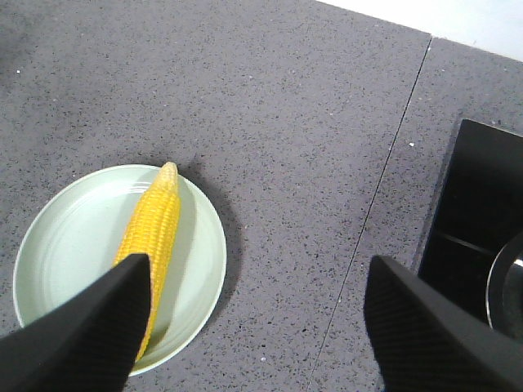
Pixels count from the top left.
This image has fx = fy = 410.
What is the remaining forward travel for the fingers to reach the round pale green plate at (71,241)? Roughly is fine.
25 centimetres

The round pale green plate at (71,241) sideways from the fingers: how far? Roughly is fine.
left 18 centimetres

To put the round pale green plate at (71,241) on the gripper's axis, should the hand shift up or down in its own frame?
down

